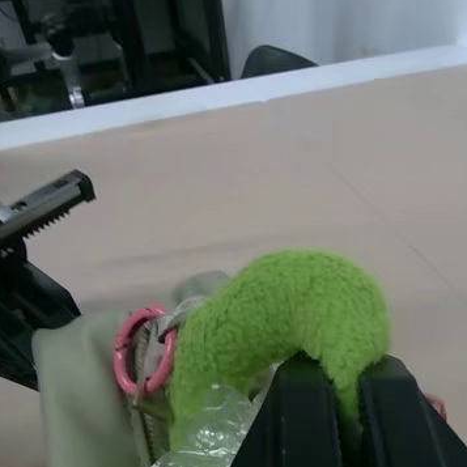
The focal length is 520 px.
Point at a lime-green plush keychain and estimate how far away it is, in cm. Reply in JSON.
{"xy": [309, 301], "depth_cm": 8.7}
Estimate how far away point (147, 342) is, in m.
0.122
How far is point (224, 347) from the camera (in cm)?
9.4
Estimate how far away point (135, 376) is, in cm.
12.3
